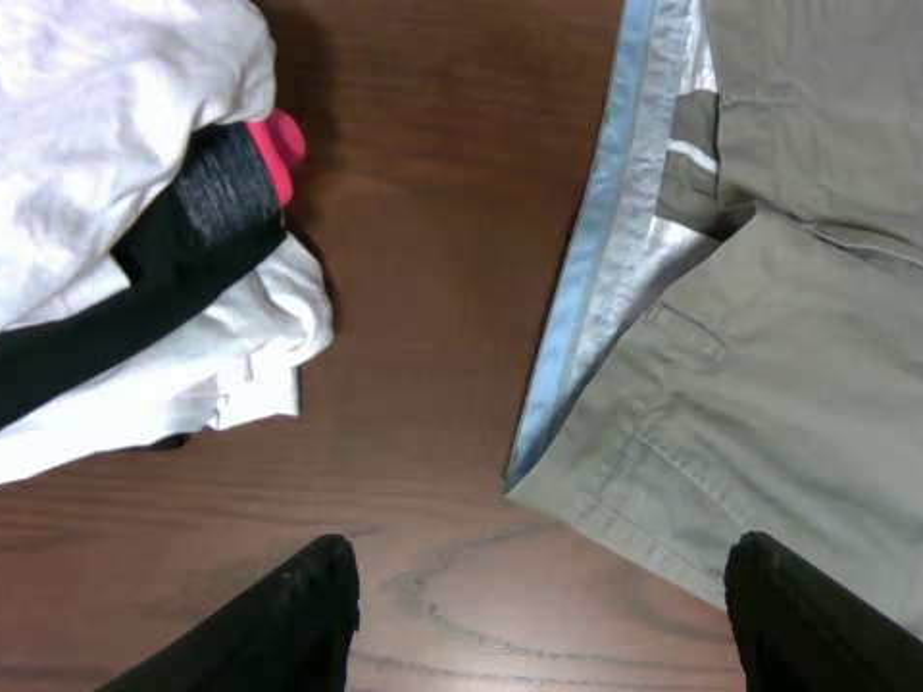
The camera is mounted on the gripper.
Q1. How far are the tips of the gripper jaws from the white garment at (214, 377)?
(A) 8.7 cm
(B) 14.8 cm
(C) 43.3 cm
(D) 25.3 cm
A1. D

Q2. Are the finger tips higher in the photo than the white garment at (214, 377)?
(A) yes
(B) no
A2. B

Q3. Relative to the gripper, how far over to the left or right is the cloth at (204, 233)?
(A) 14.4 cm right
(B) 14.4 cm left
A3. B

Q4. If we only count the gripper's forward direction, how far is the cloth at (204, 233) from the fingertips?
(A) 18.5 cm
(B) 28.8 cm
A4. A

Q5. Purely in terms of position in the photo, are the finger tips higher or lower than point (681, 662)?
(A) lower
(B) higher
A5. B

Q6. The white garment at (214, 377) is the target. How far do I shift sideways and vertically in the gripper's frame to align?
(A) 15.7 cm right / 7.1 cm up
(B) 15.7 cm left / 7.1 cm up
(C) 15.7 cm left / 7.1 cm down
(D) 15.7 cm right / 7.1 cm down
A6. C

